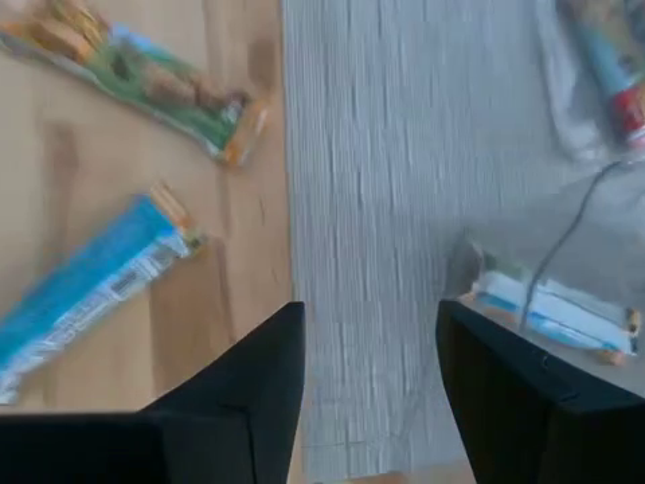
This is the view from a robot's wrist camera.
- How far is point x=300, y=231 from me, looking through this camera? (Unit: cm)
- 24.9 centimetres
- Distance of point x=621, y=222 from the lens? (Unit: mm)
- 308 millimetres
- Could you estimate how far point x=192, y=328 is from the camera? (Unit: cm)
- 23.0 centimetres
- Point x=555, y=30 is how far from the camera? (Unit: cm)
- 31.1 centimetres
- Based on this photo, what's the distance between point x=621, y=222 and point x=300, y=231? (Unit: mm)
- 236 millimetres
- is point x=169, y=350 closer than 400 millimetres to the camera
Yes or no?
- yes
